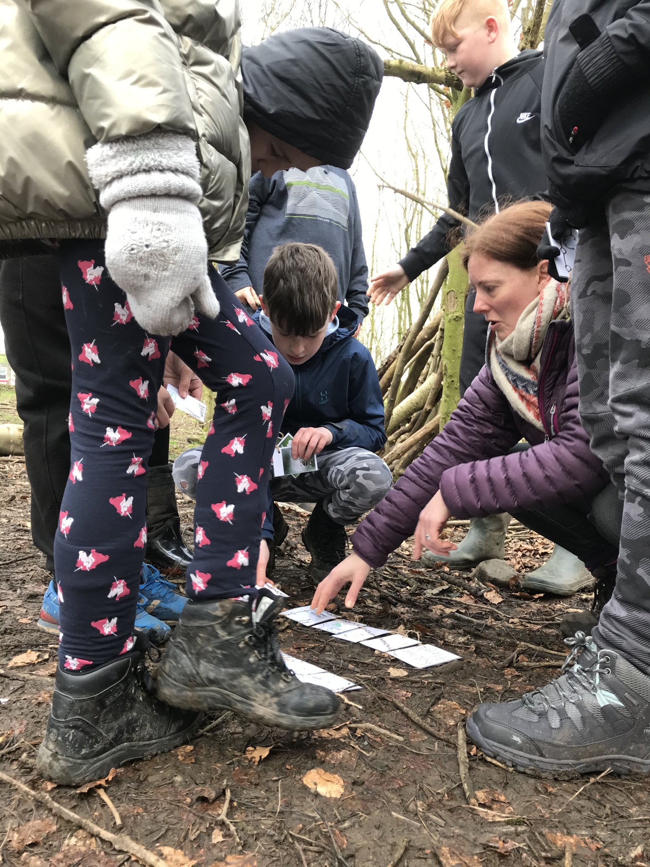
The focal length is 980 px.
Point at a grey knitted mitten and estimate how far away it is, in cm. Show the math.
Position in the image: (155, 228)
Edges: (136, 136), (176, 332)
Span in pixels = √((176 - 136)² + (332 - 136)²) = 200 px
Actual span ≈ 21.2 cm
Distance from the camera = focal length × actual span / span in pixels = 980 × 21.2 / 200 = 103.9 cm
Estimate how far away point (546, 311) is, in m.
1.54
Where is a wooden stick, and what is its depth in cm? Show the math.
Position in the image: (465, 767)
Edges: (459, 722), (471, 805)
Span in pixels = √((471 - 459)² + (805 - 722)²) = 84 px
Actual span ≈ 10.2 cm
Distance from the camera = focal length × actual span / span in pixels = 980 × 10.2 / 84 = 119.0 cm
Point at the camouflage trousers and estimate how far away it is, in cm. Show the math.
Position in the image: (339, 484)
Edges: (271, 492), (392, 478)
Span in pixels = √((392 - 271)² + (492 - 478)²) = 122 px
Actual span ≈ 24.1 cm
Distance from the camera = focal length × actual span / span in pixels = 980 × 24.1 / 122 = 193.6 cm
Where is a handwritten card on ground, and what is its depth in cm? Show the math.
Position in the image: (423, 655)
Edges: (390, 655), (459, 656)
Span in pixels = √((459 - 390)² + (656 - 655)²) = 69 px
Actual span ≈ 11.1 cm
Distance from the camera = focal length × actual span / span in pixels = 980 × 11.1 / 69 = 157.7 cm
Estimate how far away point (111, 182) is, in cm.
103.9
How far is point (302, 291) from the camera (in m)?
1.88
